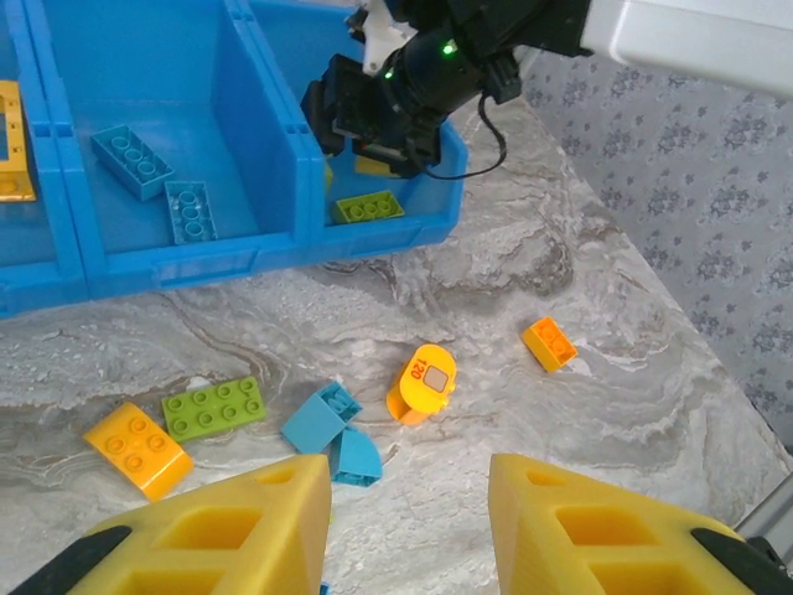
To centre the blue brick located at (119,149) in the shot, which way should the camera pan, left or right?
left

If you swept your eyes up from the bottom edge of the picture, which of the orange brick located at (128,436) or the blue brick located at (119,149) would you come to first?
the orange brick

